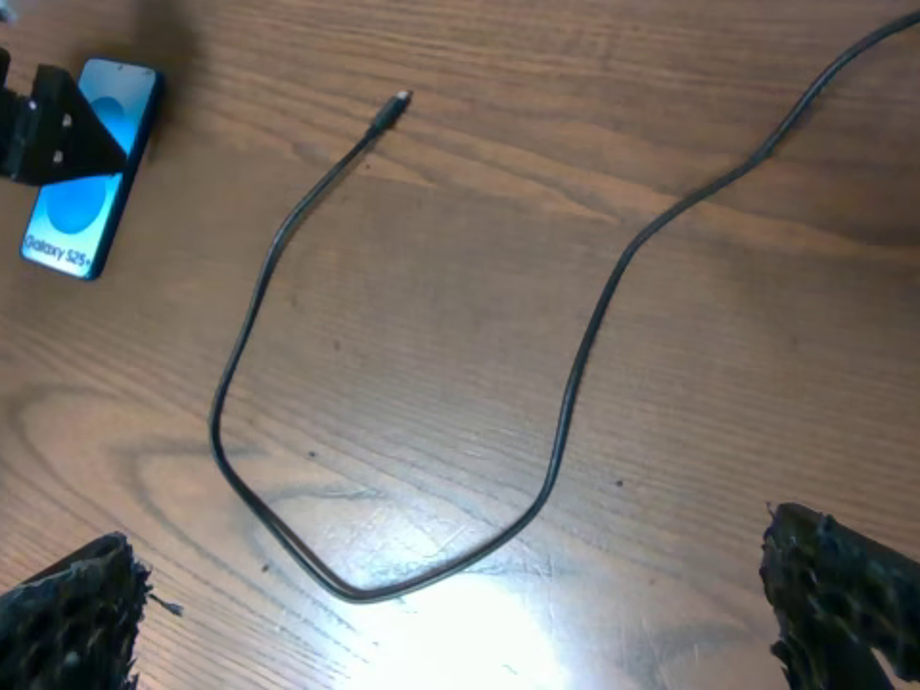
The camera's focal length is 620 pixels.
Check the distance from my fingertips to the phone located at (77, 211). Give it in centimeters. 44.0 centimeters
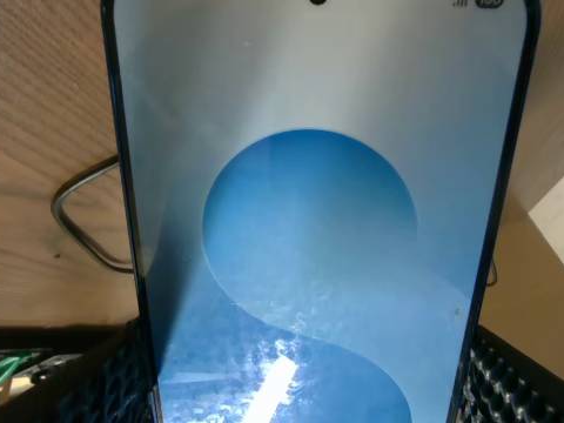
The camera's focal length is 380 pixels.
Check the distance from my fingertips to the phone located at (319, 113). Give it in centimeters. 5.8 centimeters
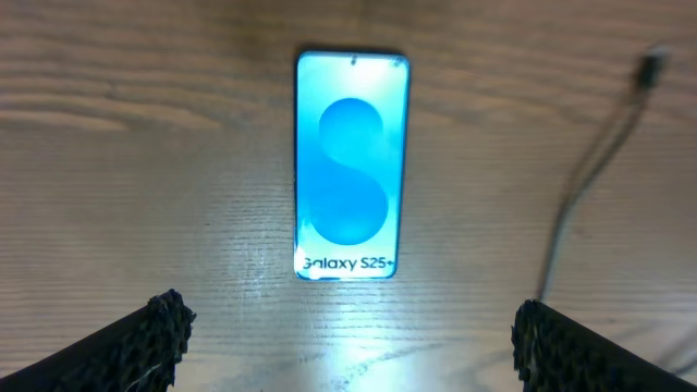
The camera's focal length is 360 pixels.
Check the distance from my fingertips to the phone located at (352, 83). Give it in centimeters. 17.1 centimeters
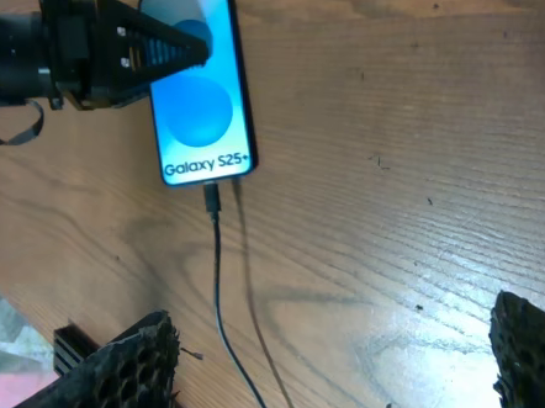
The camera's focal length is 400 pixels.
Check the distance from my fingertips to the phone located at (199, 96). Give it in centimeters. 26.7 centimeters
